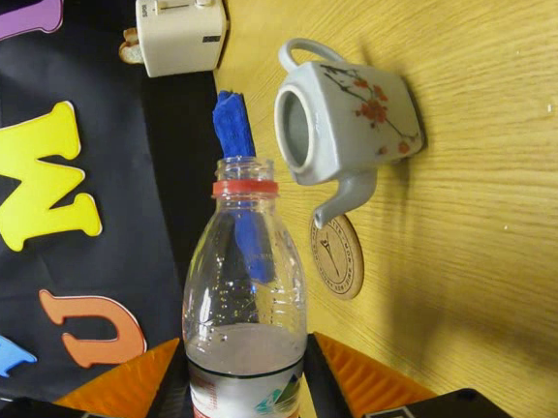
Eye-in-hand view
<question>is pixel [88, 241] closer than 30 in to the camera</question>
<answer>yes</answer>
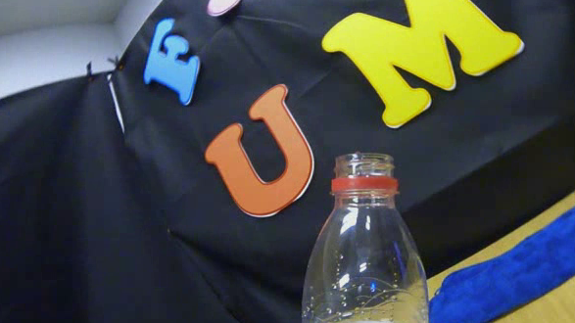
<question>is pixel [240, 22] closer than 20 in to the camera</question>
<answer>no</answer>
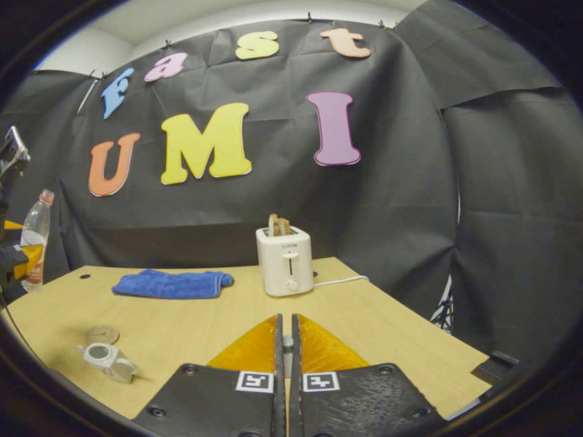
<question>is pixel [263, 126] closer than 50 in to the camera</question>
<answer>yes</answer>
